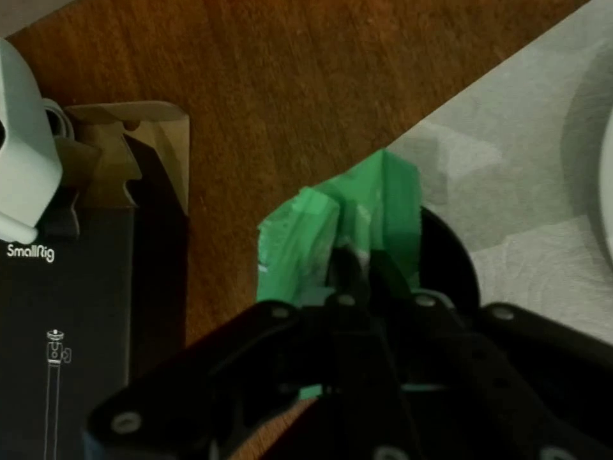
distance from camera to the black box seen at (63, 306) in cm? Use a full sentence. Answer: The black box seen at (63, 306) lies at roughly 23.2 centimeters from the camera.
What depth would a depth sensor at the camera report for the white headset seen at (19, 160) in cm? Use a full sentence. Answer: Looking through the camera, the white headset seen at (19, 160) is about 20.3 centimeters away.
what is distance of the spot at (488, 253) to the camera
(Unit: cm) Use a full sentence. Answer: Along the camera's viewing axis, the spot at (488, 253) is 25.9 centimeters out.
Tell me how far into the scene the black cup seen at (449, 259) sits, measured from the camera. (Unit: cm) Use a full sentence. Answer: The black cup seen at (449, 259) is at a depth of 18.0 centimeters.
